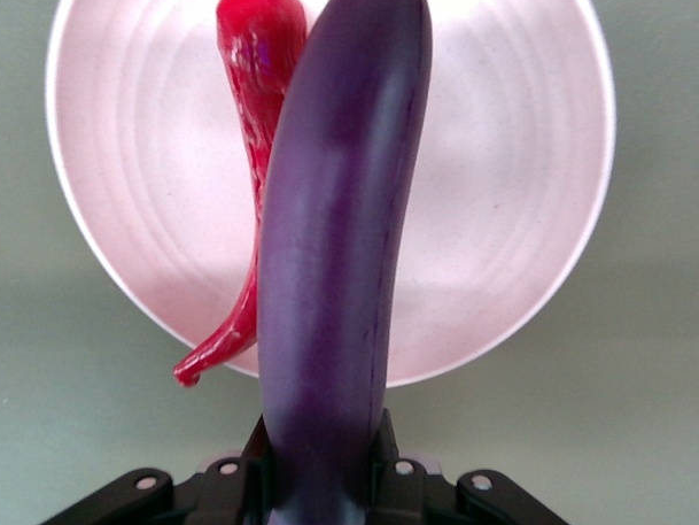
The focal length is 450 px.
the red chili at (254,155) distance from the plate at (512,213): 4.0 inches.
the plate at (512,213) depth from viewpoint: 6.9 inches.
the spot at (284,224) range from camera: 3.8 inches.
